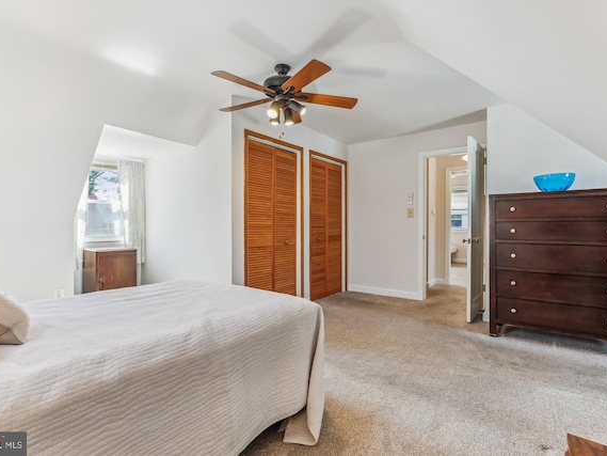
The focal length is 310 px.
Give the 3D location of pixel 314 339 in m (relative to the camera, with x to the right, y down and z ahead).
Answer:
(0.06, 0.61, 1.70)

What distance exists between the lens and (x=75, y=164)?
2870 mm

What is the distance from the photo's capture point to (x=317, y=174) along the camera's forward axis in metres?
4.68

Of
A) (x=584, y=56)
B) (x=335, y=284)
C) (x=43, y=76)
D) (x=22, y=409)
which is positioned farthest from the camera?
(x=335, y=284)

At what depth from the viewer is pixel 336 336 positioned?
3009 mm

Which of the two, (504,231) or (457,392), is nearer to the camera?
(457,392)

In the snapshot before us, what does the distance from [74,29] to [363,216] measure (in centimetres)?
419

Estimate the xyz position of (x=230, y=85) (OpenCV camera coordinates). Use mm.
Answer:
(-706, -1374, 2982)

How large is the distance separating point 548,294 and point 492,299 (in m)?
0.44

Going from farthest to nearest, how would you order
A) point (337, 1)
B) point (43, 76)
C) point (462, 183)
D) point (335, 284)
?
1. point (462, 183)
2. point (335, 284)
3. point (43, 76)
4. point (337, 1)

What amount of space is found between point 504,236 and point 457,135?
6.08ft

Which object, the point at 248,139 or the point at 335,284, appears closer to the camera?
the point at 248,139

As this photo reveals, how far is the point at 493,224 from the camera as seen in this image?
3073 mm

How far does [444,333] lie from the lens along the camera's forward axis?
3127mm

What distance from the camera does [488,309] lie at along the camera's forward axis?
3.51 m

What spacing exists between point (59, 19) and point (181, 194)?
83.3 inches

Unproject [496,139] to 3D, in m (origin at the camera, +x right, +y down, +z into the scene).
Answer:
(2.16, -0.99, 3.54)

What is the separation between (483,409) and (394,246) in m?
3.14

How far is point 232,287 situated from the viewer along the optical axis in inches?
78.8

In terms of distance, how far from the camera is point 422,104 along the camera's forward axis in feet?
11.4

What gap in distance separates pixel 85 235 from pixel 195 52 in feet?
10.0

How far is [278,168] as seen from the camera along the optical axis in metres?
4.02

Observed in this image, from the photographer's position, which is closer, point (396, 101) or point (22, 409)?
point (22, 409)
